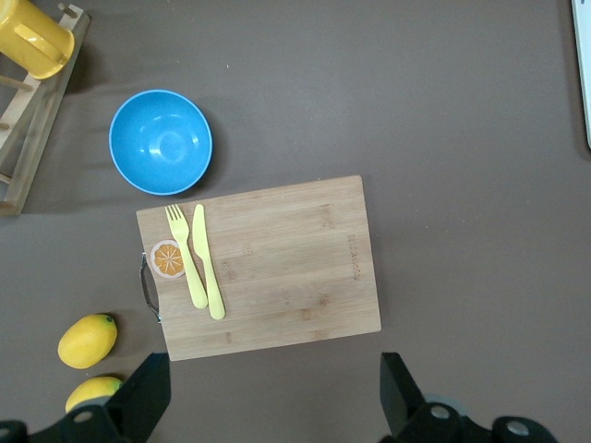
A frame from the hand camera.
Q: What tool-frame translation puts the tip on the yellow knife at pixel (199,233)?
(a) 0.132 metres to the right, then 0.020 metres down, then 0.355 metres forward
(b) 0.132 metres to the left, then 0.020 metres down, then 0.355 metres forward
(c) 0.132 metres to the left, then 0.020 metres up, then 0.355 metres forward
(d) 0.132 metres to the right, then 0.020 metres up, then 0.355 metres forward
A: (c) 0.132 metres to the left, then 0.020 metres up, then 0.355 metres forward
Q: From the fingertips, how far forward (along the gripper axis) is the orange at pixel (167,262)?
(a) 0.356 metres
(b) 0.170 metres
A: (a) 0.356 metres
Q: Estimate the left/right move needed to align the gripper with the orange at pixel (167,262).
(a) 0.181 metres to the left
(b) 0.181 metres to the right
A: (a) 0.181 metres to the left
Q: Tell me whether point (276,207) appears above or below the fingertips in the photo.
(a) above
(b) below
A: (a) above
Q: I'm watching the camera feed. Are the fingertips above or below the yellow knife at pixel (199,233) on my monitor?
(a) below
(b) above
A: (a) below
